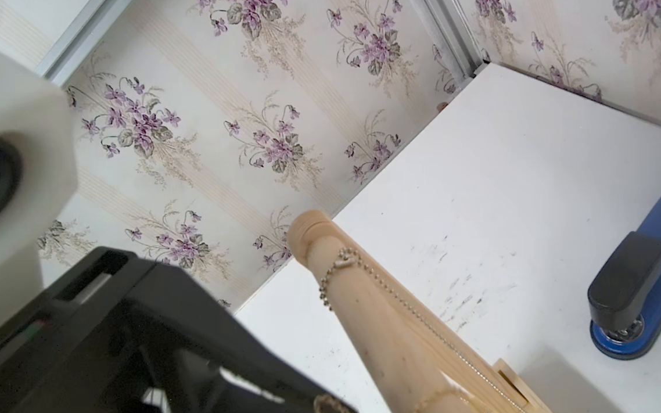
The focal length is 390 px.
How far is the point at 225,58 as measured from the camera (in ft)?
1.92

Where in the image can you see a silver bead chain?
(323, 288)

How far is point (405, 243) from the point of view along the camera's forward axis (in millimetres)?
494

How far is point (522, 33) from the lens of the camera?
49.4cm

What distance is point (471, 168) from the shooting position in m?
0.49

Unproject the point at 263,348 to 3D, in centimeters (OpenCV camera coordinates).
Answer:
(-2.1, 4.2, 12.3)

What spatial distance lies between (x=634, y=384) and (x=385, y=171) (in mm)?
409

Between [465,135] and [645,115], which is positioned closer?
[645,115]

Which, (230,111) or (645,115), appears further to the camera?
(230,111)

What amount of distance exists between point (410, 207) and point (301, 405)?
1.404 ft

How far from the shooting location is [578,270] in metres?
0.33

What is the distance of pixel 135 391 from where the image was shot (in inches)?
5.20

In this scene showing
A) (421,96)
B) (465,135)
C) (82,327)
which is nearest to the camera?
(82,327)

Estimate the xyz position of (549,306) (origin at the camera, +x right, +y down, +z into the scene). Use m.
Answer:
(0.194, 0.083, 0.330)

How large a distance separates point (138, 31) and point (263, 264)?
397 mm

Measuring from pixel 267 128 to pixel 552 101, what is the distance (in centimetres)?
40.7

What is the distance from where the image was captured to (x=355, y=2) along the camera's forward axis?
592 millimetres

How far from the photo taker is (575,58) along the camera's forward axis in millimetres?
433
